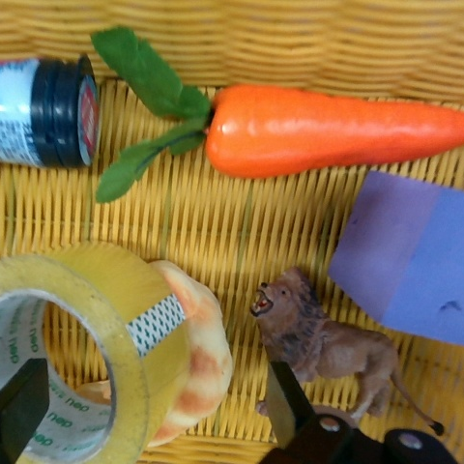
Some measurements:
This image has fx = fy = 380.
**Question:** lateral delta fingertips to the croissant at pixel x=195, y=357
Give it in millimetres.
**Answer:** Right: 16 millimetres.

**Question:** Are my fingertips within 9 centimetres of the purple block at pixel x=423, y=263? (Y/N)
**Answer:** N.

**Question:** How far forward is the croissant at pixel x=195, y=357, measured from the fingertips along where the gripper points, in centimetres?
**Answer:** 3.0 centimetres.

